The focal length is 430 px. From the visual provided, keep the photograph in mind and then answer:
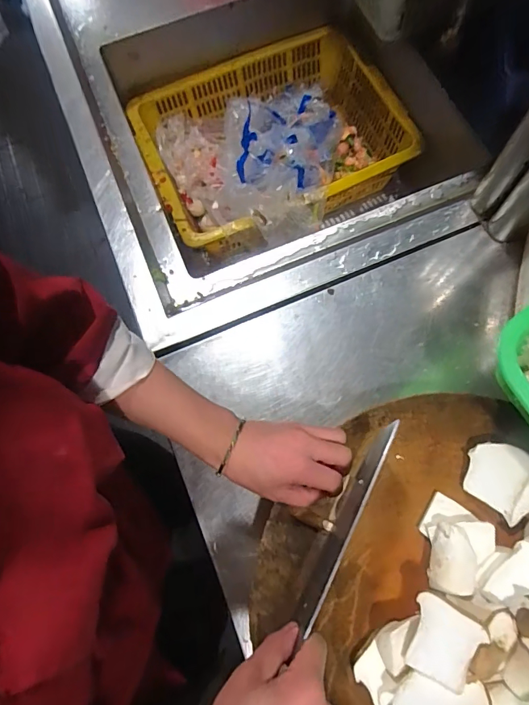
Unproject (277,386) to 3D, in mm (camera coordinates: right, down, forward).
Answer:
(18, 43, 549)

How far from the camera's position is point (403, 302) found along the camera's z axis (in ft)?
1.880

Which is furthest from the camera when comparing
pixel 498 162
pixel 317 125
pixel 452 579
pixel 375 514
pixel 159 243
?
pixel 317 125

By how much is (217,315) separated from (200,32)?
2.232 ft

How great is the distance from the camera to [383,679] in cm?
40.0

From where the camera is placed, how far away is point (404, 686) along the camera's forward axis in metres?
0.377

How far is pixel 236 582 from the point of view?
19.51 inches

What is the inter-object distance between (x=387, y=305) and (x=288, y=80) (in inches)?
25.98

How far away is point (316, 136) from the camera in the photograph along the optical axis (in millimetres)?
868

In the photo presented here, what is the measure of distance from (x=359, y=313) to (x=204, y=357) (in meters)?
0.217

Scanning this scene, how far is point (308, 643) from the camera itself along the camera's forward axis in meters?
0.302

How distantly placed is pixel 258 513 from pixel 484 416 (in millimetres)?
284

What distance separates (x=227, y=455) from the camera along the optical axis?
1.319ft

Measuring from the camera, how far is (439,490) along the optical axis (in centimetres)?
45.0

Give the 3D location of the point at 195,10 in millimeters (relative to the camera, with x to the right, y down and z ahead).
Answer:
(-128, -654, 806)

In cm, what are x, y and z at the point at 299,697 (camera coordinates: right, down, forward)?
(2.3, 21.4, 26.7)

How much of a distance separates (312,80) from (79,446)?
952mm

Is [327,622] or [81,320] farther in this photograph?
[327,622]

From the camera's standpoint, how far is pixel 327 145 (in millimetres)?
862

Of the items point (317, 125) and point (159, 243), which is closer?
point (159, 243)

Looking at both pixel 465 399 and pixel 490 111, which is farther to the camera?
pixel 490 111

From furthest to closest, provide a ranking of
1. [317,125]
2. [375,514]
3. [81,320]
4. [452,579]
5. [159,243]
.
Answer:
[317,125] → [159,243] → [375,514] → [452,579] → [81,320]

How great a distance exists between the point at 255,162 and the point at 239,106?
0.472 feet
